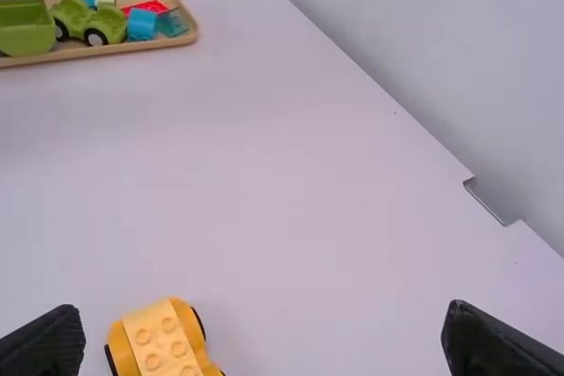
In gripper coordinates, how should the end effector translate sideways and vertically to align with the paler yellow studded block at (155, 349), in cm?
The in-plane displacement from the gripper axis to the paler yellow studded block at (155, 349) amounts to 6.3 cm to the left and 11.3 cm down.
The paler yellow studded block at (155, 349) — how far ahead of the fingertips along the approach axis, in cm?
8.8 cm along the approach axis.
